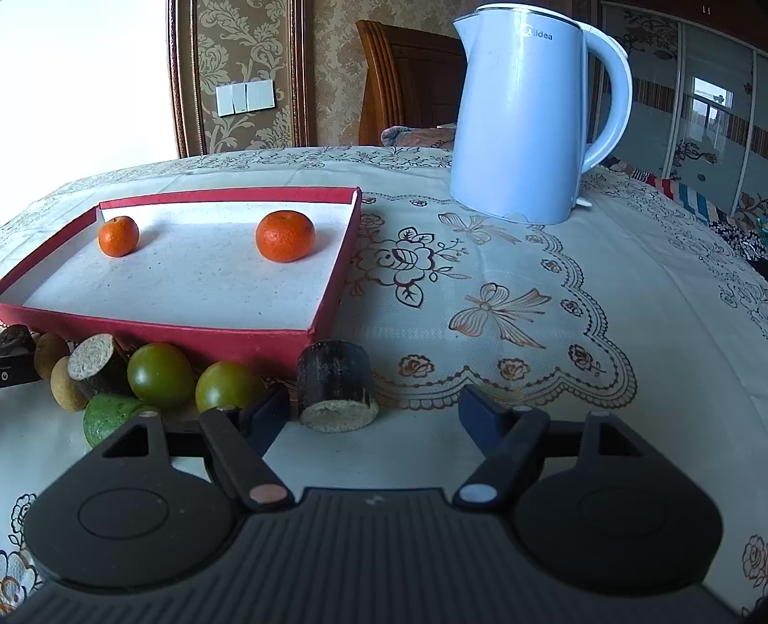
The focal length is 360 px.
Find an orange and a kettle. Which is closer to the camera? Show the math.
Orange: pixel (283, 233), depth ≈ 24.9 cm
Kettle: pixel (521, 152), depth ≈ 31.0 cm
Comparison: 24.9 < 31.0
Closer: orange
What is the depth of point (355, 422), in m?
0.143
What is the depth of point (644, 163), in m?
2.422
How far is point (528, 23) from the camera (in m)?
0.237
